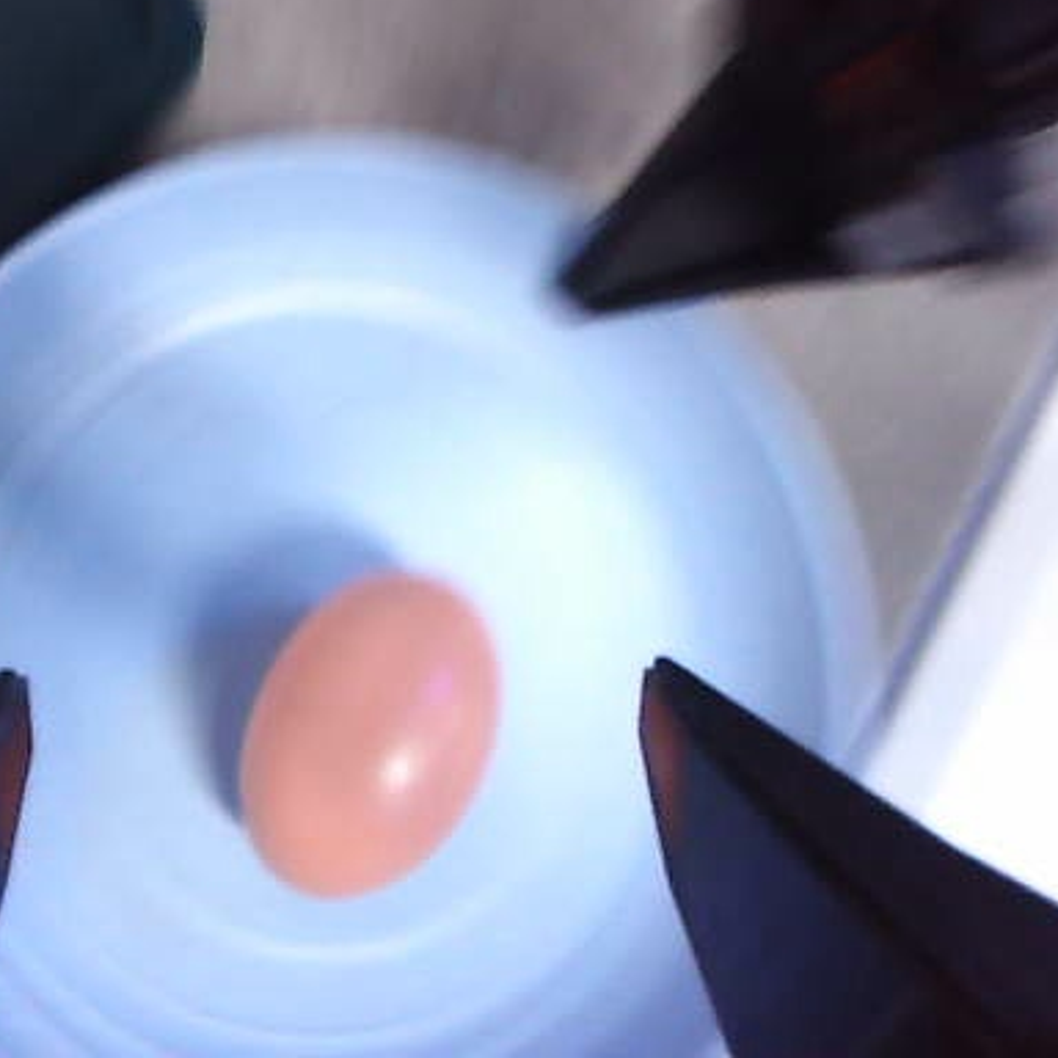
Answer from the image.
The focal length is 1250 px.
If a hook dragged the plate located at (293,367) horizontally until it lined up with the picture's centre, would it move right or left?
right
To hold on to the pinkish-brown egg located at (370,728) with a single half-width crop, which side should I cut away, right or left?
right
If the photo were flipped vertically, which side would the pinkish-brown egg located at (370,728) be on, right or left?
left
